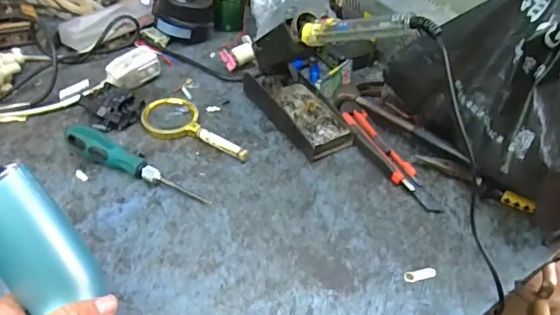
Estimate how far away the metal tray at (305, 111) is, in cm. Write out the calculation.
Edge pixels: (247, 73), (329, 155)
True size parallel to the image plane: about 15.1 cm
Size in the image = sqrt((329 - 247)^2 + (155 - 73)^2) = 116 px
Focal length: about 470 px
Distance = focal length * true size / size in the image = 470 * 15.1 / 116 = 61.2 cm
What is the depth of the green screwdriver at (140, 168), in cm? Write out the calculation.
Edge pixels: (64, 131), (209, 203)
True size parallel to the image plane: about 17.6 cm
Size in the image = sqrt((209 - 64)^2 + (203 - 131)^2) = 162 px
Distance = focal length * true size / size in the image = 470 * 17.6 / 162 = 51.1 cm
